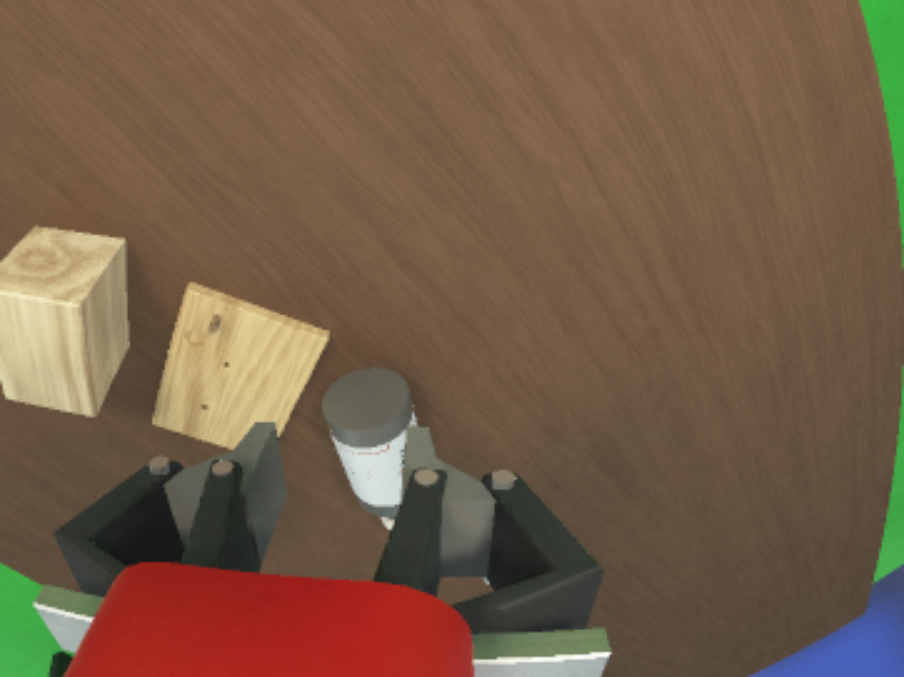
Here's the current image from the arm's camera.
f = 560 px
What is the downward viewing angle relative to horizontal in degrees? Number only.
52
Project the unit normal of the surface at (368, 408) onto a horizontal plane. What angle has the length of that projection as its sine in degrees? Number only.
90
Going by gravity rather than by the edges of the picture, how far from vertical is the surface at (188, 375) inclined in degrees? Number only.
90
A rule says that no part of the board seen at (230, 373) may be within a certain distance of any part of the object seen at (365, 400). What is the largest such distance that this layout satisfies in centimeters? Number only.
1.4
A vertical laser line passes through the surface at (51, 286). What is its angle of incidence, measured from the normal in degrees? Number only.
89
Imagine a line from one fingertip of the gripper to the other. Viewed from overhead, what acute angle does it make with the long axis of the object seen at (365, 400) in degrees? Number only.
82
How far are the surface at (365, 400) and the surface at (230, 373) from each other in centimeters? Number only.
8.5
